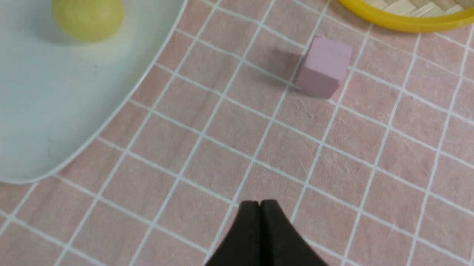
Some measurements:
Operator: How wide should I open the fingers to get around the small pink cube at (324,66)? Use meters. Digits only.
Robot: 0.038
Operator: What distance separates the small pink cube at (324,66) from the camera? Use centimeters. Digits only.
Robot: 27.5
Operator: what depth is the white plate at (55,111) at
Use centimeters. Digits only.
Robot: 27.7
